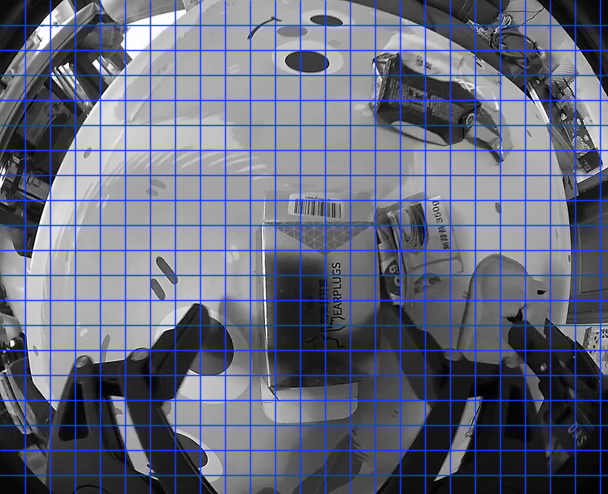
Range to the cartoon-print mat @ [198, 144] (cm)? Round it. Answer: 14
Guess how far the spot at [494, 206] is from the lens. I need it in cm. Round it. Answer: 15
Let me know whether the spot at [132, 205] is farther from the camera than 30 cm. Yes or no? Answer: no
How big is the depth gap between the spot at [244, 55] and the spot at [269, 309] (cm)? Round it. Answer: 6
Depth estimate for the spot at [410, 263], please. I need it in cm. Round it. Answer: 12
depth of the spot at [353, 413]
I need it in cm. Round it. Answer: 12
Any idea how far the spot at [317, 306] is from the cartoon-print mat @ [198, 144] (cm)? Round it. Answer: 13
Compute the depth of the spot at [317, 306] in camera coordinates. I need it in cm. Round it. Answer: 11
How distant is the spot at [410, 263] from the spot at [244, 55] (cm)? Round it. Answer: 22
